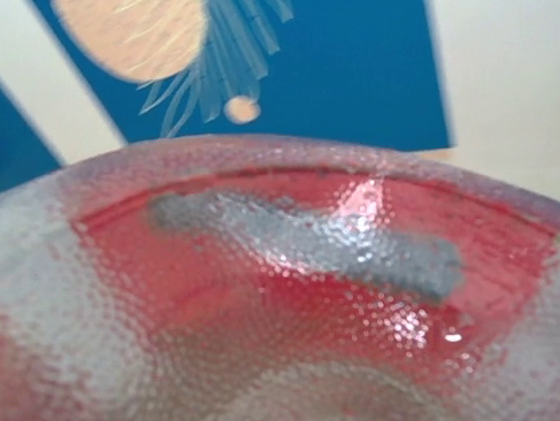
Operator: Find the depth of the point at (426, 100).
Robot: 54.1 centimeters.
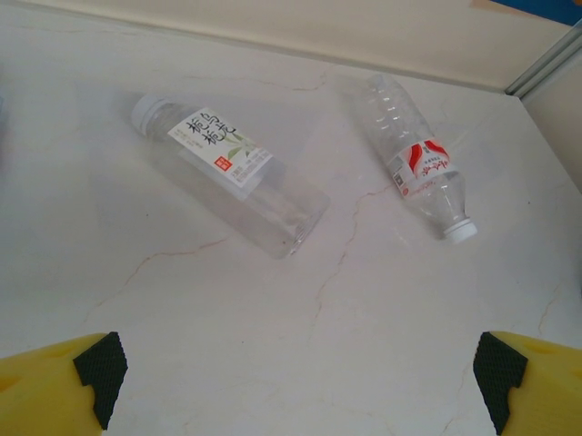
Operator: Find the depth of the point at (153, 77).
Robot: 39.0 centimeters.
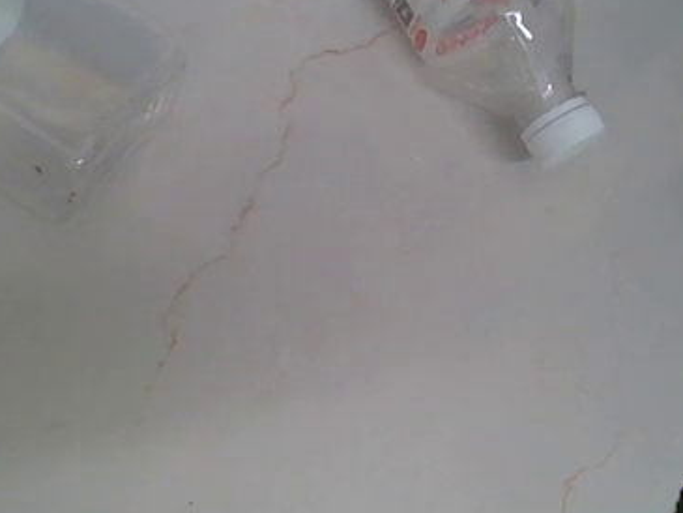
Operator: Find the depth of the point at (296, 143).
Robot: 30.9 centimeters.
